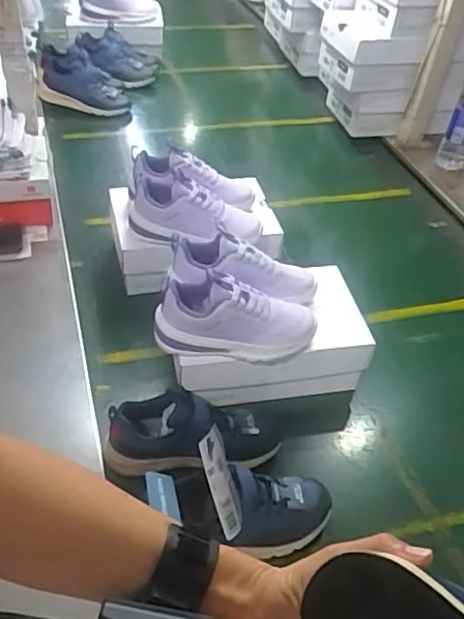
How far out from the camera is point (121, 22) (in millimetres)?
1638

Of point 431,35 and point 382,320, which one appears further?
point 431,35

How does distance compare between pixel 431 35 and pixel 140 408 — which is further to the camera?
pixel 431 35

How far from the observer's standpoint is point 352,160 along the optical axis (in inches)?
53.61

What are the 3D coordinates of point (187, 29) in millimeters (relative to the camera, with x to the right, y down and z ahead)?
(-159, -1002, 2091)

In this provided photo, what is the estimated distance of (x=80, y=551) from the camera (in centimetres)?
36.1

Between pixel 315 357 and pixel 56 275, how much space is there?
1.598 feet

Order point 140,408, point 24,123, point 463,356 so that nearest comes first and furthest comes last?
1. point 140,408
2. point 463,356
3. point 24,123

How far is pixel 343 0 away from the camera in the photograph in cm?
129.3

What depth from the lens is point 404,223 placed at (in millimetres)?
1261

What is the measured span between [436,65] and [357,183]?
0.950 feet

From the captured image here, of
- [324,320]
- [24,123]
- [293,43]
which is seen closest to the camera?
[324,320]

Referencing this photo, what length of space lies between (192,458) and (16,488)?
385mm

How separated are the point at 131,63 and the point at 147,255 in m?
0.873

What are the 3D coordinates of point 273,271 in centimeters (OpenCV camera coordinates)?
(5.7, -5.1, 79.2)

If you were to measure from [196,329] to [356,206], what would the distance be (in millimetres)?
690

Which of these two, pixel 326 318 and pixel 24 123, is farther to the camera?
pixel 24 123

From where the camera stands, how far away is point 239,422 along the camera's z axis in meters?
0.728

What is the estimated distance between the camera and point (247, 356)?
2.432ft

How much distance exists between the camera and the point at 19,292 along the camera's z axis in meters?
0.997

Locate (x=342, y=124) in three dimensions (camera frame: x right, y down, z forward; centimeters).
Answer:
(26.7, -44.9, 142.7)

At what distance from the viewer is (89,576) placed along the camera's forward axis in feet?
1.195

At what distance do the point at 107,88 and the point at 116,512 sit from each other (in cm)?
129.4
